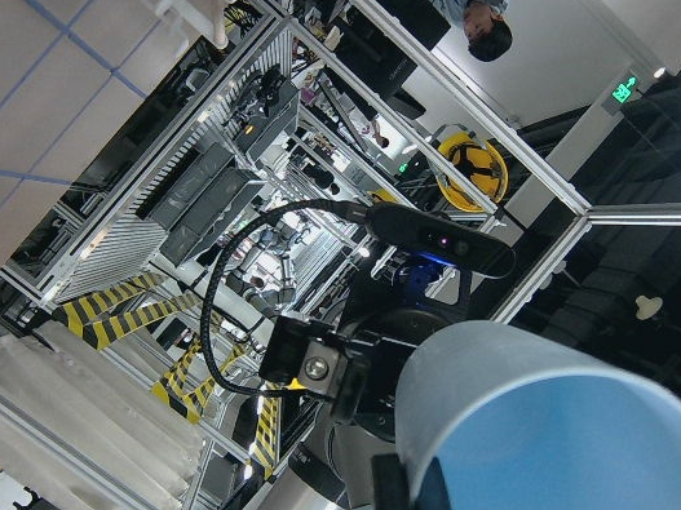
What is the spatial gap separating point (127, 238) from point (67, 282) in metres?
0.33

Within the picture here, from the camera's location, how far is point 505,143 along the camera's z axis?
133.2 cm

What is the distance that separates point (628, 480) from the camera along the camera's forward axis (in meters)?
0.16

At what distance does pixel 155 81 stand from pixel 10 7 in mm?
587

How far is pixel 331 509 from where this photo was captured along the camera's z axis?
0.54 m

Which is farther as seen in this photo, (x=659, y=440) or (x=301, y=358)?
(x=301, y=358)

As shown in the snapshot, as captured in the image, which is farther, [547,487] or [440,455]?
[440,455]

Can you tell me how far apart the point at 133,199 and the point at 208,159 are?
35.5cm

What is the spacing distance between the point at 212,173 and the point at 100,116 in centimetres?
104.0

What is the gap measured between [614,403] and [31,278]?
2.02 m

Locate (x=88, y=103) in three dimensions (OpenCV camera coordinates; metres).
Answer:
(-0.441, -0.265, 1.073)

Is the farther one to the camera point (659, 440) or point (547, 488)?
point (547, 488)

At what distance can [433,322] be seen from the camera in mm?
310

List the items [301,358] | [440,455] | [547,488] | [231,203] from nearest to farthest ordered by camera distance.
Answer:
1. [547,488]
2. [440,455]
3. [301,358]
4. [231,203]

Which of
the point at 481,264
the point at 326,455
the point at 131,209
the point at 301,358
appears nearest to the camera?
the point at 301,358

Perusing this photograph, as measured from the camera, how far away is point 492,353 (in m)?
0.16

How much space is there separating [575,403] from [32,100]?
0.92m

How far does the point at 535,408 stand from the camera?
20.4cm

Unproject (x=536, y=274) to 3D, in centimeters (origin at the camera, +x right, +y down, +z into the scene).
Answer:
(46.6, 4.6, 140.8)

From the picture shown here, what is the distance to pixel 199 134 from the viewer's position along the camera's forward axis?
2.06 meters

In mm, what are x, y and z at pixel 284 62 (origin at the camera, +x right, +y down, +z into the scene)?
(-208, -725, 2292)

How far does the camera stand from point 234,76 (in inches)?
74.29

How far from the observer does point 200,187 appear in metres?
2.23
